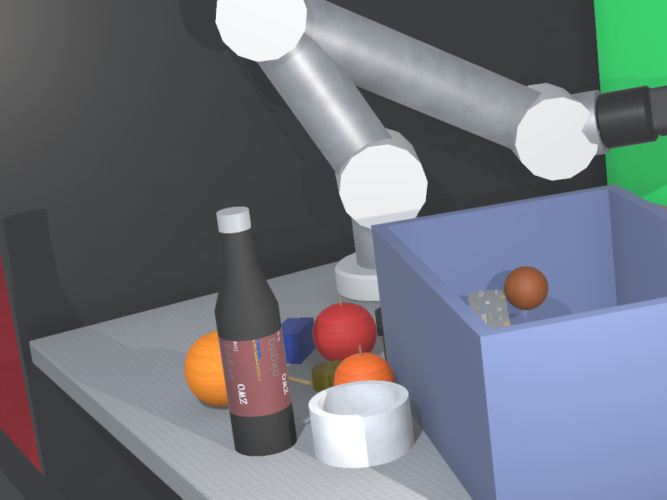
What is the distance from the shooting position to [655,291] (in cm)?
145.2

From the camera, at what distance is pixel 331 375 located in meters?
1.542

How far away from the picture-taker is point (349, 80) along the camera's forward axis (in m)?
1.797

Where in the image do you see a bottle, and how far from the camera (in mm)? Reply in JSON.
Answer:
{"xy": [251, 345], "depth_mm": 1380}

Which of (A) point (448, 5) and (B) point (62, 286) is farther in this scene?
(A) point (448, 5)

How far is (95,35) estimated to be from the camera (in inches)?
71.19

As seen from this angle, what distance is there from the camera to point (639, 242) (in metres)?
1.471

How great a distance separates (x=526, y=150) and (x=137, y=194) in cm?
48.8

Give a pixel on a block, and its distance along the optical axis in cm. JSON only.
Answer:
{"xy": [298, 339], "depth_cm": 163.7}

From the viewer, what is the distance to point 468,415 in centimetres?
122.6

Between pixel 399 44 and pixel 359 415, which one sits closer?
pixel 359 415

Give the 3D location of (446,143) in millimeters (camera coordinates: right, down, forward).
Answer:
(155, -146, 2060)

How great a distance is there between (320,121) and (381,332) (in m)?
0.269

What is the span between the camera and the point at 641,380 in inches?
46.52

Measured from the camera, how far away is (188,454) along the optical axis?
1.435 meters

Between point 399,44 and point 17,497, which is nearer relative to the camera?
point 17,497

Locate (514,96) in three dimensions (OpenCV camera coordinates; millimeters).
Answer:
(225, -191, 1868)

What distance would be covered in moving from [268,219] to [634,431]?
853 millimetres

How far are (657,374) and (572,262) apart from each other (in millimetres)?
372
